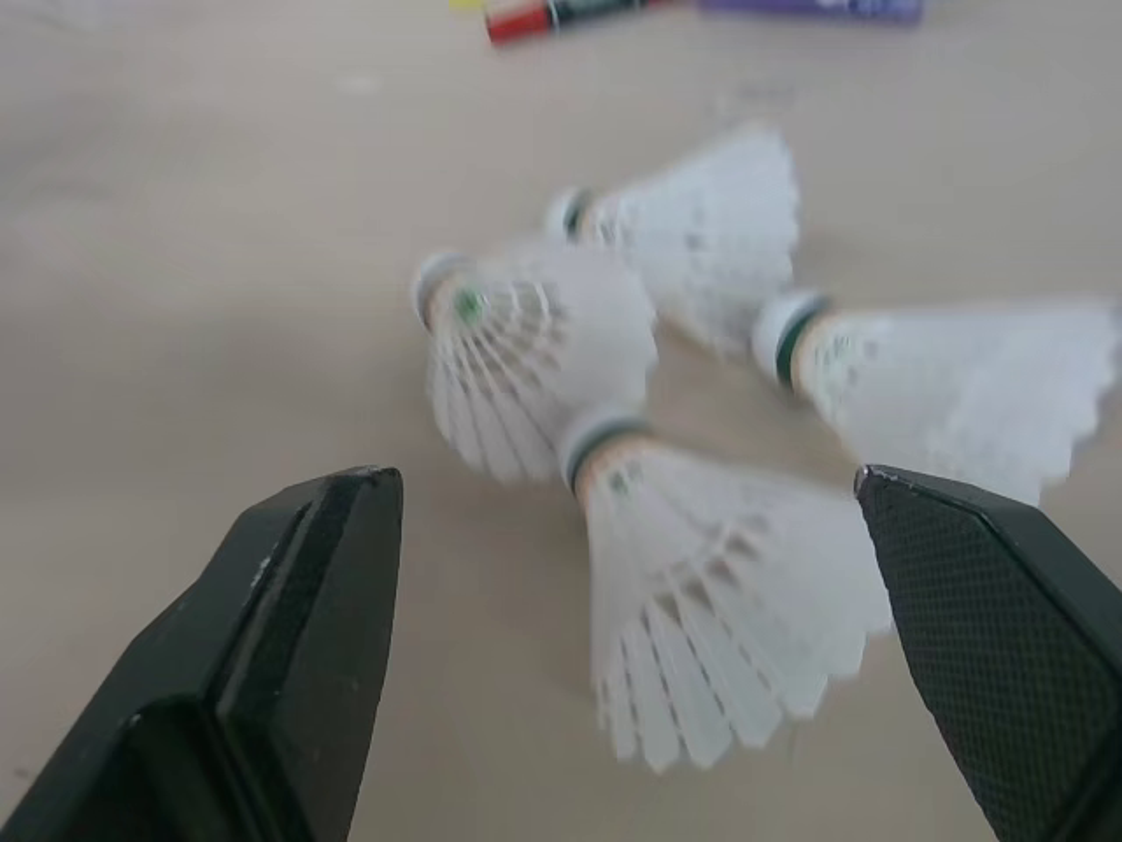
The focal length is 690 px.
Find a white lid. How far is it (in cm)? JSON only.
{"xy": [777, 316], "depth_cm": 17.6}
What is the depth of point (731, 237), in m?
0.19
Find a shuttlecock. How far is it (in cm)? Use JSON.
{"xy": [738, 588], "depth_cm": 11.9}
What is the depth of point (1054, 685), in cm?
6.2
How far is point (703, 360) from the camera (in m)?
0.18
